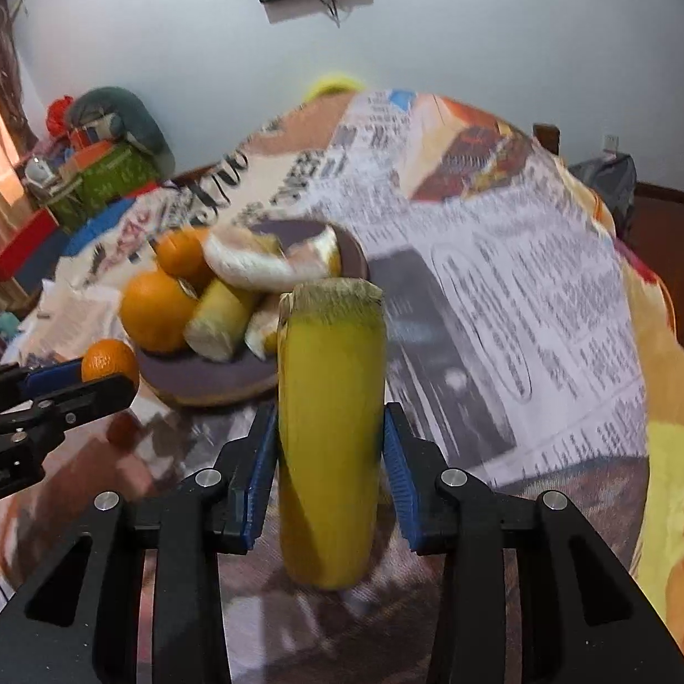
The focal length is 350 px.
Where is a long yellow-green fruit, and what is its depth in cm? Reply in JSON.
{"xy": [331, 329], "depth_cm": 9.4}
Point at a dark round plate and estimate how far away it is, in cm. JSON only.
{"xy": [184, 379], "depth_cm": 21.9}
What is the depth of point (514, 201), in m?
0.286
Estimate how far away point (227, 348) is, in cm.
21.6
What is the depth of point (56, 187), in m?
1.171
